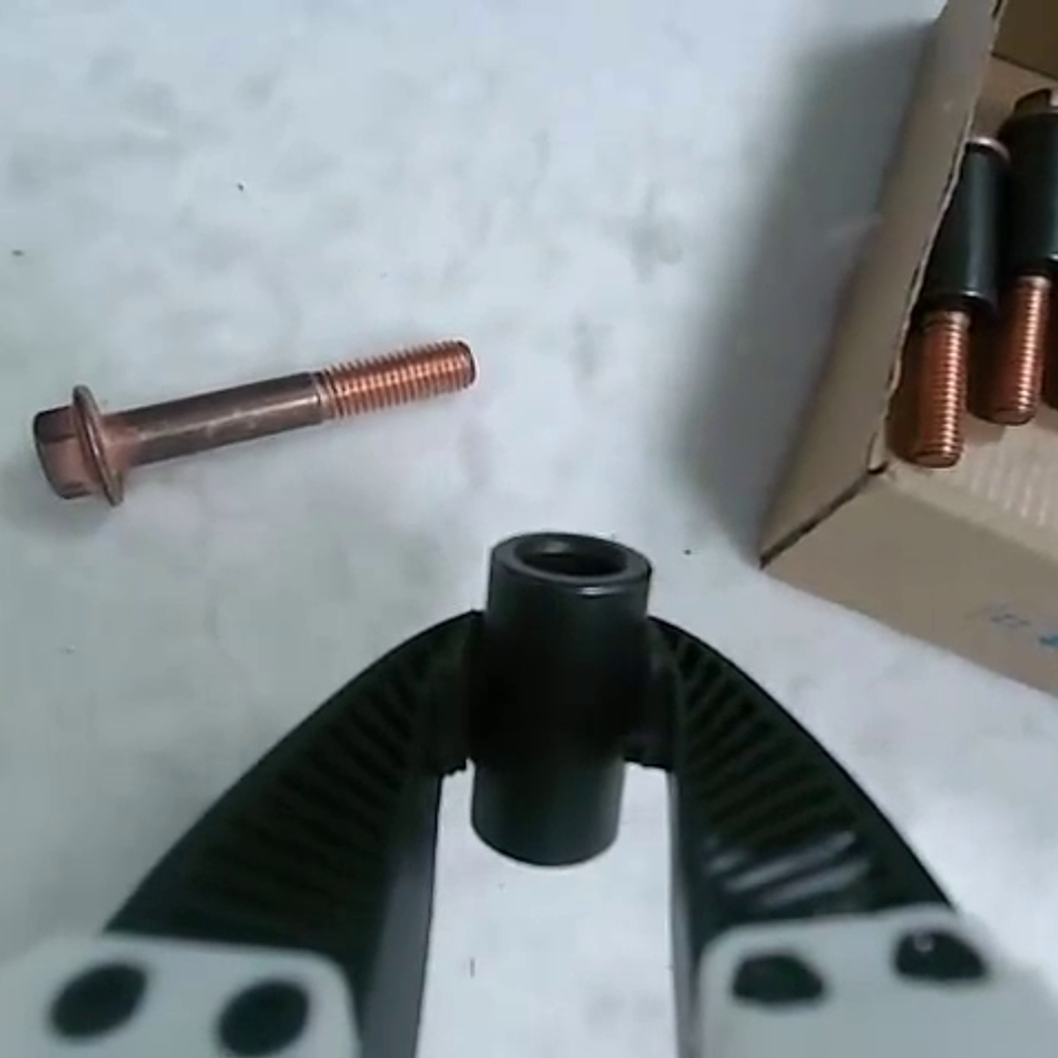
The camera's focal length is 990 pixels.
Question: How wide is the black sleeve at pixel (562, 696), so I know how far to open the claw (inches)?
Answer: ~1.0 in

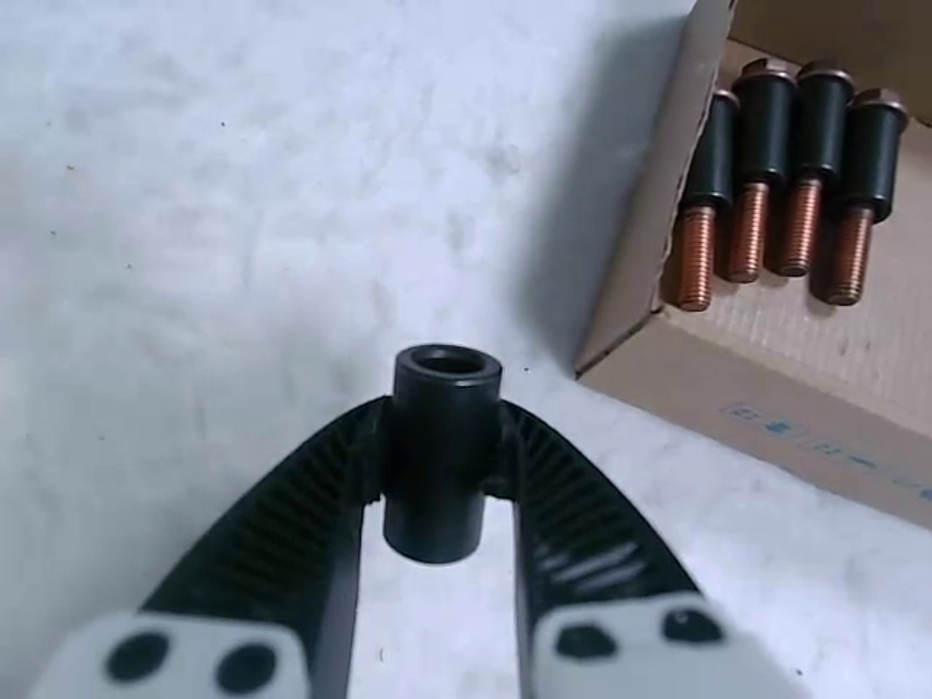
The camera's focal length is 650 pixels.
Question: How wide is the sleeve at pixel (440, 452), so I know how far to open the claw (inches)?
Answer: ~0.8 in

